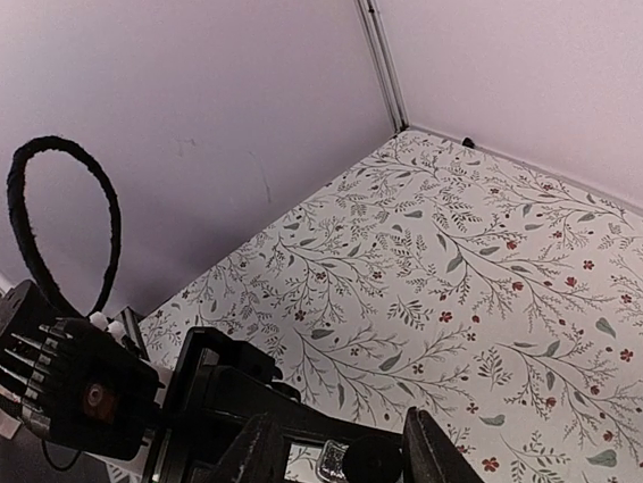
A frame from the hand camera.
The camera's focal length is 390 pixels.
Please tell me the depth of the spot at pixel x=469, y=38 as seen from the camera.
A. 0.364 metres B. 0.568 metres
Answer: B
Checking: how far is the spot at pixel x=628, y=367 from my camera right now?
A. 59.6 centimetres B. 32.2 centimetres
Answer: B
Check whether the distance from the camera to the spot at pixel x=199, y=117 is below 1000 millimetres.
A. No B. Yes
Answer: B
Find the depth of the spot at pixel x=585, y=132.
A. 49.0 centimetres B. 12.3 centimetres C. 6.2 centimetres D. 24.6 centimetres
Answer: A
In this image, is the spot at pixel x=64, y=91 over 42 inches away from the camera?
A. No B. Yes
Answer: A
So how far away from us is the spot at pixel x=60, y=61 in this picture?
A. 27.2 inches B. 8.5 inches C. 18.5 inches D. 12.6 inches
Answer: C
